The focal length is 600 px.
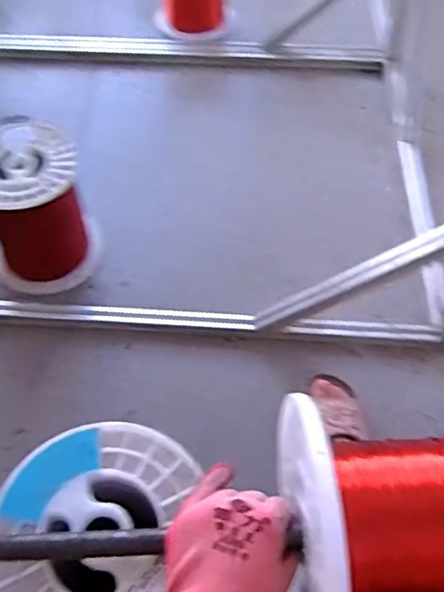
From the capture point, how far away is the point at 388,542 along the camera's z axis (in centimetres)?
39.7

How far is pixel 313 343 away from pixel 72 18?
122.7 centimetres

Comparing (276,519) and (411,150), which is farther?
(411,150)

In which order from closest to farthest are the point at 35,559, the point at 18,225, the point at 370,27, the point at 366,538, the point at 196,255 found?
the point at 366,538 < the point at 35,559 < the point at 18,225 < the point at 196,255 < the point at 370,27

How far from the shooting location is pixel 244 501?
432mm

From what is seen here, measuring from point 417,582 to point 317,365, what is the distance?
649 mm

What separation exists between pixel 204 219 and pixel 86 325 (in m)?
0.32

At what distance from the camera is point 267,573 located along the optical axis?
40.9 centimetres

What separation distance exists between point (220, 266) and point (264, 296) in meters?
0.11

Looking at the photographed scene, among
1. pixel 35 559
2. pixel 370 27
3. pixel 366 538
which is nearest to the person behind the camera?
pixel 366 538

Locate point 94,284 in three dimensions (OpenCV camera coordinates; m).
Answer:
(-0.237, -0.021, 1.113)

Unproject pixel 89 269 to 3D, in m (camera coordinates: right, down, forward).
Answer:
(-0.248, -0.049, 1.121)

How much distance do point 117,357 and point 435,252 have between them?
53.7 cm

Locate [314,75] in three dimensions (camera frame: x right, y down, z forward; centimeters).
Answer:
(23.3, -55.6, 151.6)

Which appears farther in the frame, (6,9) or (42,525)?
(6,9)

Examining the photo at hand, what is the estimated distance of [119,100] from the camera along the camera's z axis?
1430mm

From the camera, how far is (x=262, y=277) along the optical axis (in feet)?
3.98

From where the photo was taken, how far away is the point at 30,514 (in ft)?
1.53

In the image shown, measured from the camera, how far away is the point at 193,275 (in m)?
1.18

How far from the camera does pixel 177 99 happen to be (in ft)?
4.90

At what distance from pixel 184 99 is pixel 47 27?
1.679 ft

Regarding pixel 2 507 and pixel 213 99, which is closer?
pixel 2 507

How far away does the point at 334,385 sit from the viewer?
37.01 inches
